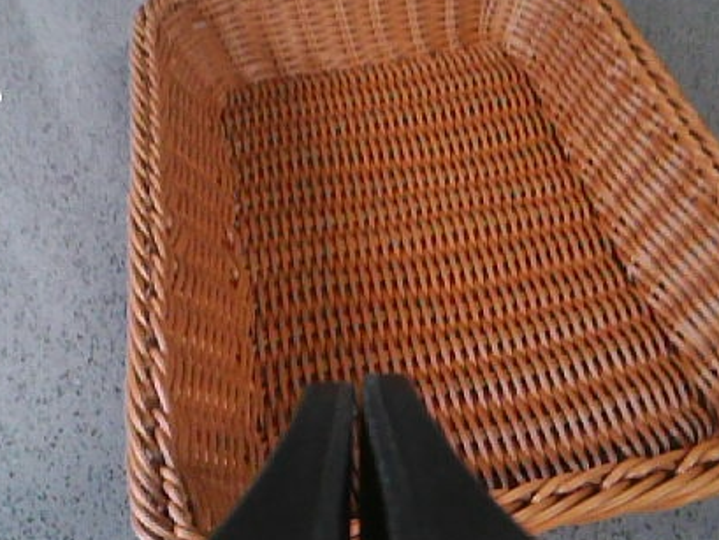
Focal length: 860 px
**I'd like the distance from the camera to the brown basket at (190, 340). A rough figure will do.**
Roughly 13 inches from the viewpoint.

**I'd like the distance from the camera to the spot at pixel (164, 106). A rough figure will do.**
Roughly 16 inches from the viewpoint.

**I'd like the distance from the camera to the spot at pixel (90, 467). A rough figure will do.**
Roughly 14 inches from the viewpoint.

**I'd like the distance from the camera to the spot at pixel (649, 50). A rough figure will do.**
Roughly 16 inches from the viewpoint.

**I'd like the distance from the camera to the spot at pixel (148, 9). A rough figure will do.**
Roughly 17 inches from the viewpoint.

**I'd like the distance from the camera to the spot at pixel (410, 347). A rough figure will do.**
Roughly 14 inches from the viewpoint.

